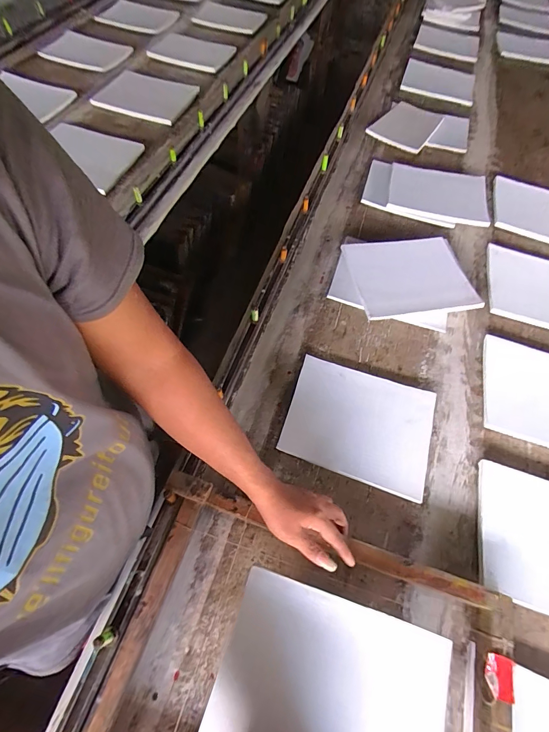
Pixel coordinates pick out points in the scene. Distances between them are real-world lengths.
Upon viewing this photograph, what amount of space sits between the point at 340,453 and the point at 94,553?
0.416 m

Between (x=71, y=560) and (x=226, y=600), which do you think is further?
(x=226, y=600)

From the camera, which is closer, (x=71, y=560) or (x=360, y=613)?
(x=71, y=560)

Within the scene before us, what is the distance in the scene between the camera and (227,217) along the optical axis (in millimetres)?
1632

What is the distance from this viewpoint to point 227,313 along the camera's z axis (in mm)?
1723

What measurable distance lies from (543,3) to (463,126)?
0.981 m

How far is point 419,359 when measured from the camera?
30.05 inches

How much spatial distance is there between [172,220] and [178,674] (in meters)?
1.407

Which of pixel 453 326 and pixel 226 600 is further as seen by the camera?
pixel 453 326

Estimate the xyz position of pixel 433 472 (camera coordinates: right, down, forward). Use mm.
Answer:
(289, 193, 647)

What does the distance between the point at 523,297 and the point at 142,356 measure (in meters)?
0.915

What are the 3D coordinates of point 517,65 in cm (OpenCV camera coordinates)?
(87.3, -108.0, 128.1)

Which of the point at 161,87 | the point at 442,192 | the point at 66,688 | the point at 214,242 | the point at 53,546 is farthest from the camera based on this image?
the point at 214,242

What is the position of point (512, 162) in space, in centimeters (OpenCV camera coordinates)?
(71.9, -61.4, 107.7)

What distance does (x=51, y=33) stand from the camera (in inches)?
47.17

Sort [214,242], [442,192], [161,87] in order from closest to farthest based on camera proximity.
[442,192] < [161,87] < [214,242]

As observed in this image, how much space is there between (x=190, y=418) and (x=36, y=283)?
244mm

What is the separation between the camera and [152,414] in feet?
1.495

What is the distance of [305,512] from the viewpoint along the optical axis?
0.505 m

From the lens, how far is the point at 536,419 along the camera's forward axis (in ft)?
2.305

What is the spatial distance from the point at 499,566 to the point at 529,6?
2.170 m

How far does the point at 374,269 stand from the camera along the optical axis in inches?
31.94

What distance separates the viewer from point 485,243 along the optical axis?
36.40 inches
